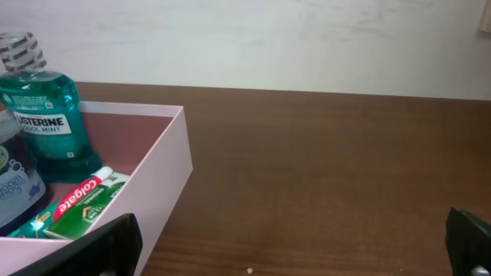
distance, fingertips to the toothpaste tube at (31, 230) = 295 mm
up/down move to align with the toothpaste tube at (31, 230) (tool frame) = 131 mm down
